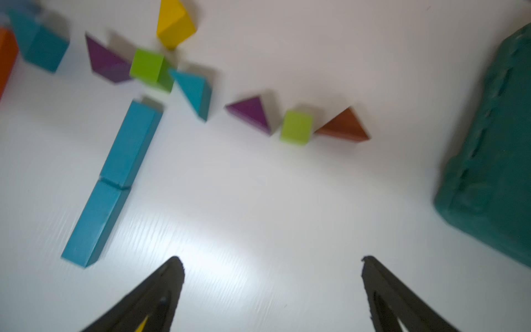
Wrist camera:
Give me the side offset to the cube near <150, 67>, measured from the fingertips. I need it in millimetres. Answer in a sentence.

The left/right gap between the gripper fingers and the cube near <150, 67> measures 131 millimetres to the left.

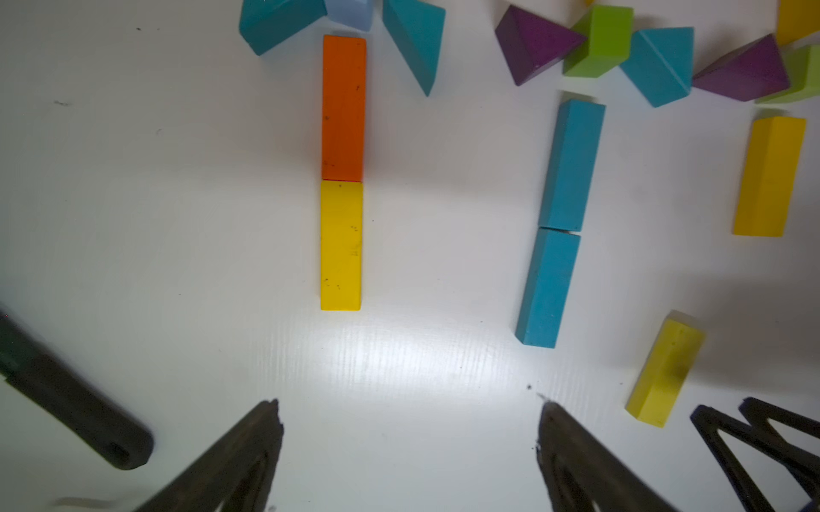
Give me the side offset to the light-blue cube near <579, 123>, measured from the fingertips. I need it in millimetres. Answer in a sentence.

The left/right gap between the gripper fingers and the light-blue cube near <579, 123> measures 128 millimetres to the right.

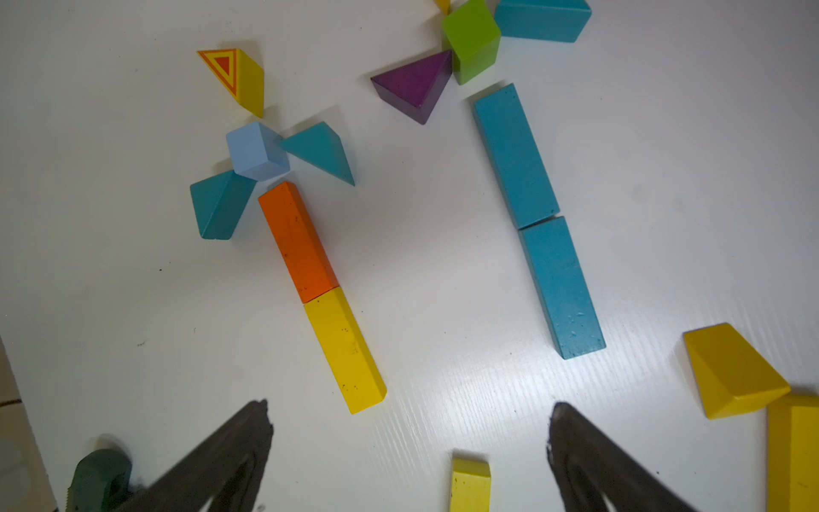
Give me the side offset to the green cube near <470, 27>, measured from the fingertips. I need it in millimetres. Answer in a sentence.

The left/right gap between the gripper fingers and the green cube near <470, 27> measures 40 millimetres to the right.

